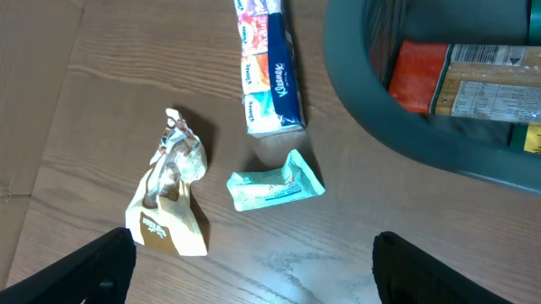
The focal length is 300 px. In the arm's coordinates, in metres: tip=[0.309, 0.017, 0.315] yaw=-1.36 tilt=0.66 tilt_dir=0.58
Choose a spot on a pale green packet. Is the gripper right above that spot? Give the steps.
Pale green packet: pixel (286, 185)
Where the gripper would land: (316, 200)
Error right in the image: about -0.033 m
Error up in the image: about 0.021 m
Image right, in the arm's axes = (cos(yaw), sin(yaw)) = (cos(-1.36), sin(-1.36)) = (0.209, -0.978)
Image up, in the arm's axes = (-sin(yaw), cos(yaw)) = (0.978, 0.209)
Move = error right * image right + error up * image up = -0.033 * (0.209, -0.978) + 0.021 * (0.978, 0.209) = (0.014, 0.037) m
Target = tip + move = (0.309, 0.017) + (0.014, 0.037) = (0.323, 0.054) m
Distance to move = sqrt(0.014^2 + 0.037^2) = 0.040 m
Lined up (within 0.02 m)? 0.040 >= 0.02, so no
